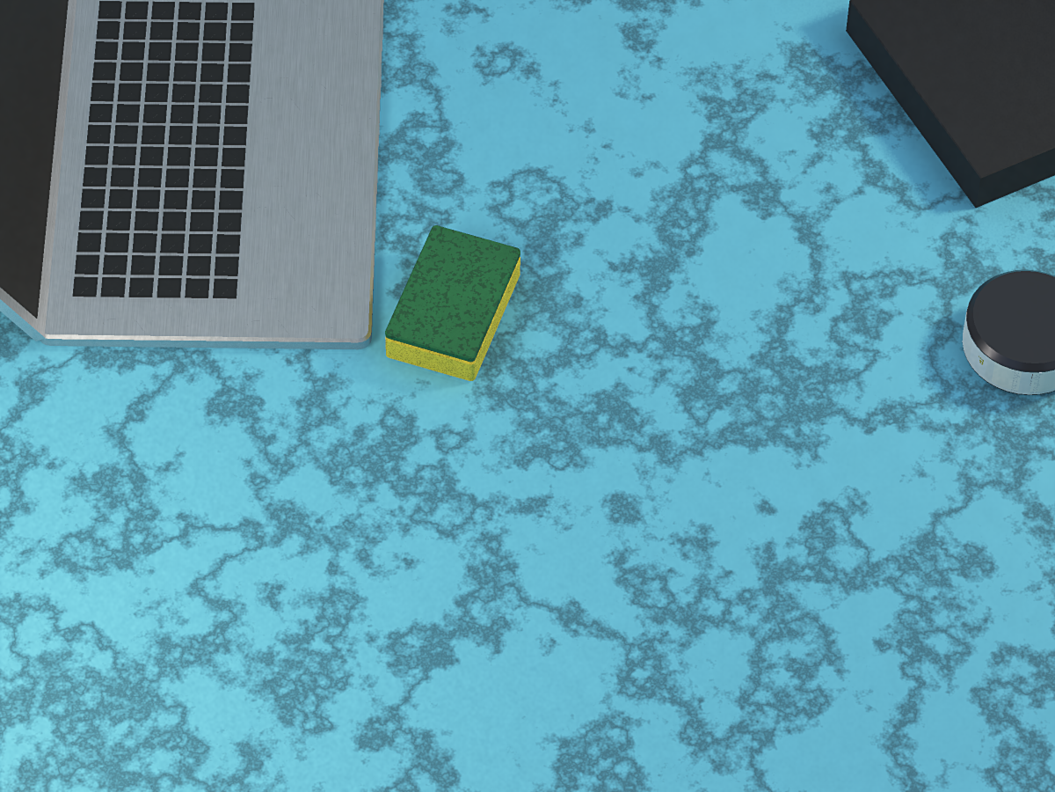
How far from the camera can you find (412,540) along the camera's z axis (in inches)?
101.23

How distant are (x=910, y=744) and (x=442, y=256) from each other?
1.546 ft

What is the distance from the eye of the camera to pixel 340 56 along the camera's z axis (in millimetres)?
2792

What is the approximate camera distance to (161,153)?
8.985 ft

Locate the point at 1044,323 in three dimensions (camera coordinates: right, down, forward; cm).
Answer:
(34.6, -4.9, 263.5)

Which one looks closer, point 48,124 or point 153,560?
point 153,560

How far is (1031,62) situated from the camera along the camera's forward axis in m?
2.766

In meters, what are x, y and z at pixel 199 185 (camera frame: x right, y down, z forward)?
(-0.227, -0.146, 2.723)

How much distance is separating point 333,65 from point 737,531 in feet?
1.549

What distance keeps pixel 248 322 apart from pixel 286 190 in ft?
0.378

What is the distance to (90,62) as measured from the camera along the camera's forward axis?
2787 mm

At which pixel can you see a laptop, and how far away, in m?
(190, 172), 2.731 m

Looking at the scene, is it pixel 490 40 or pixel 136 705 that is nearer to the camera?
pixel 136 705

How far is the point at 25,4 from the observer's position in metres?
2.754

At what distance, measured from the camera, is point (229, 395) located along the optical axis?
263.6 cm

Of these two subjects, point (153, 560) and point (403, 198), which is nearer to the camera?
point (153, 560)

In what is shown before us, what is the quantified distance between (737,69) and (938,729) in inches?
21.79

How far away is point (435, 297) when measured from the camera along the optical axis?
265.0 centimetres
